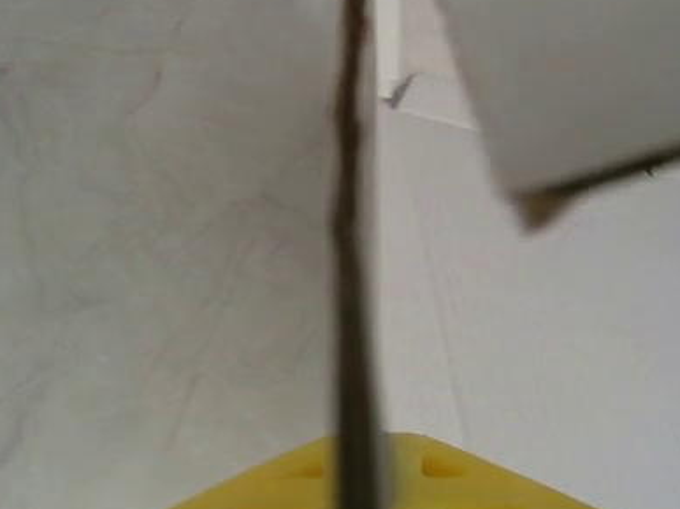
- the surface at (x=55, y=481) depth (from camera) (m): 0.236
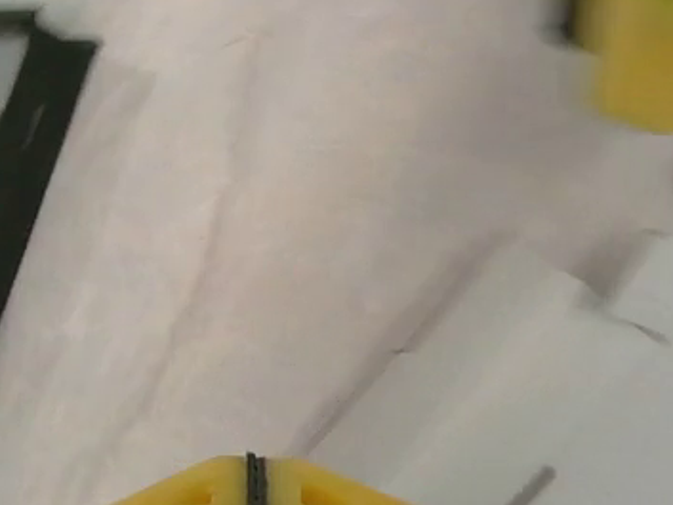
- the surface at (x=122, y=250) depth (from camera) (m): 0.345
